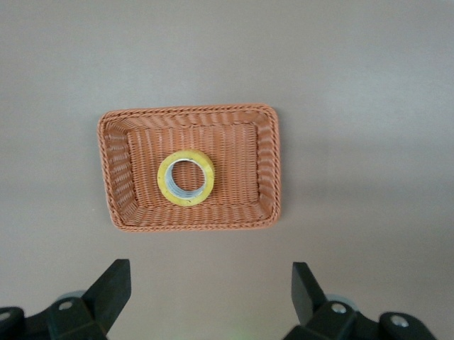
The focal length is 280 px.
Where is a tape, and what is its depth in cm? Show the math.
Location: (181, 197)
Edges: (157, 177), (213, 177)
Size in the image = 213 - 157 = 56 px
Actual size ≈ 11.1 cm
Distance from the camera = focal length × actual size / size in the image = 280 × 11.1 / 56 = 55.5 cm
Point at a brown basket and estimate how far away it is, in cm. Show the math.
Location: (237, 134)
Edges: (103, 172), (279, 165)
Size in the image = √((279 - 103)² + (172 - 165)²) = 176 px
Actual size ≈ 34.6 cm
Distance from the camera = focal length × actual size / size in the image = 280 × 34.6 / 176 = 55.0 cm
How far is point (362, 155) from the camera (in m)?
0.584
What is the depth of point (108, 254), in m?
0.635
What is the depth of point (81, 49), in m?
0.551
